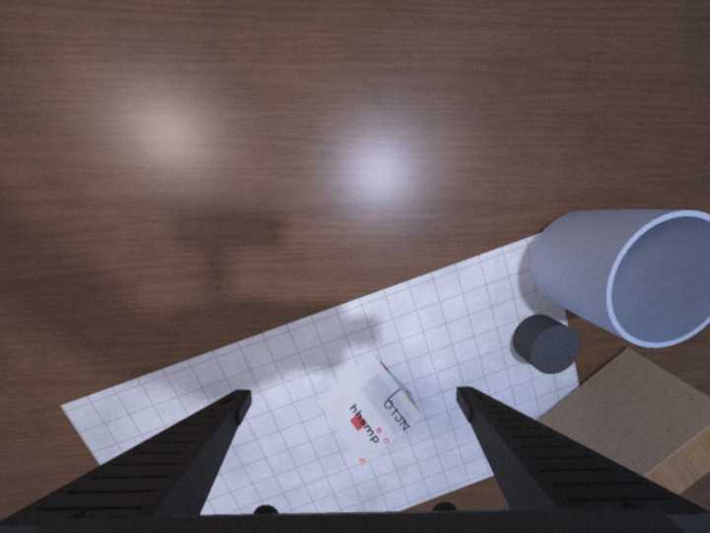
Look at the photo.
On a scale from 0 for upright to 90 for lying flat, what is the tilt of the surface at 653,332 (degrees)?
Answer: 1
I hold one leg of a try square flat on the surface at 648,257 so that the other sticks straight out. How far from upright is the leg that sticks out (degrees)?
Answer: 87
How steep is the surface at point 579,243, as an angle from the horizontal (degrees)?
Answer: 88
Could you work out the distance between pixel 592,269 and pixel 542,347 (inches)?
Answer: 3
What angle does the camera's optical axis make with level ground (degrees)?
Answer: 76
